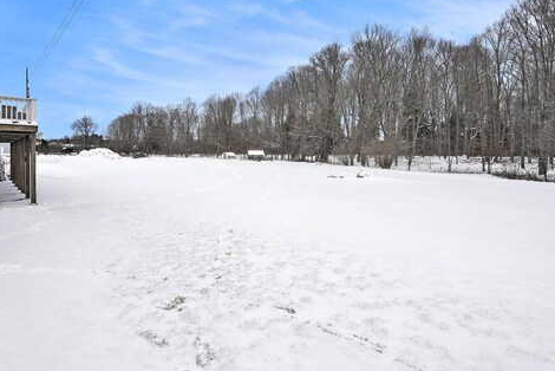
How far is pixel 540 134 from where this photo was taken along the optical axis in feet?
71.6

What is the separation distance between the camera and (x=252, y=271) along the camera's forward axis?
5138mm

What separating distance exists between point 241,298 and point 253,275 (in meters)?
0.71

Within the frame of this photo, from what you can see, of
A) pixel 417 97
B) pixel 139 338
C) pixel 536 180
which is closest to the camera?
pixel 139 338

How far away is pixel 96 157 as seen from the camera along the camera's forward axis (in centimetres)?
4875

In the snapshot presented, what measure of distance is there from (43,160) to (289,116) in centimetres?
3179

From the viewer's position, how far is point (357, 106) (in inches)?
1634

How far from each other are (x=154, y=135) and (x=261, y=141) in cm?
2673

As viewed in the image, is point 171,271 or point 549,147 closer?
point 171,271

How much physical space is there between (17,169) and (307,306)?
1759cm

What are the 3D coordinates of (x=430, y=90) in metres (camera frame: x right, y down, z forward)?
(17.52, -10.93, 41.61)

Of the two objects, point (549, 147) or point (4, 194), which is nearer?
point (4, 194)

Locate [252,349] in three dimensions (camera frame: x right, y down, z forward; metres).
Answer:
(-0.21, 1.37, 3.22)

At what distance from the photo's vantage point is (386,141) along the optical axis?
3327cm

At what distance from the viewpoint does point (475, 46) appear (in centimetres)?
3806

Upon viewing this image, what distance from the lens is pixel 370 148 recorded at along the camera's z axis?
1324 inches

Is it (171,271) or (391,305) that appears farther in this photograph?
(171,271)

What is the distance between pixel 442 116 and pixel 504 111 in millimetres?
8223

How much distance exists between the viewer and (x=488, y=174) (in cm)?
2556

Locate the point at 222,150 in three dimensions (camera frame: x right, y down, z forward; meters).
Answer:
(-10.39, -6.73, 70.04)

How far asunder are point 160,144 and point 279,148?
30805 mm

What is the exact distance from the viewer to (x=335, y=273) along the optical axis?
4.89m

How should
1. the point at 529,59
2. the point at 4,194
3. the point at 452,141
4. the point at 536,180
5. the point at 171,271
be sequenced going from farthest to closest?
the point at 452,141 → the point at 529,59 → the point at 536,180 → the point at 4,194 → the point at 171,271
